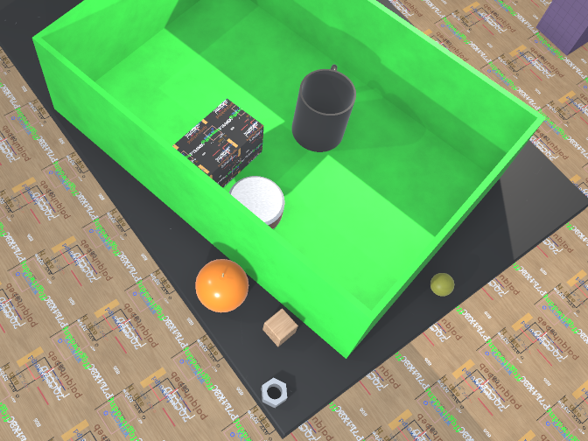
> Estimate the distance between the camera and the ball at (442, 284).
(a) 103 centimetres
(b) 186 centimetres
(a) 103 centimetres
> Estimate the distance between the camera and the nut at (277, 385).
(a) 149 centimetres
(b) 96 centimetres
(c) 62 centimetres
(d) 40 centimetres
(b) 96 centimetres
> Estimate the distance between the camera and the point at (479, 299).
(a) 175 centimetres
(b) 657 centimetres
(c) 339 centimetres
(a) 175 centimetres
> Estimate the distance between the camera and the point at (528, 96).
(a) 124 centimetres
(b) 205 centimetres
(b) 205 centimetres
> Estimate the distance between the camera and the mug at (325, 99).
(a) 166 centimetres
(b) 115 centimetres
(b) 115 centimetres
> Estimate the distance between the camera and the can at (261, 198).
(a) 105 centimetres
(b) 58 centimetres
(a) 105 centimetres
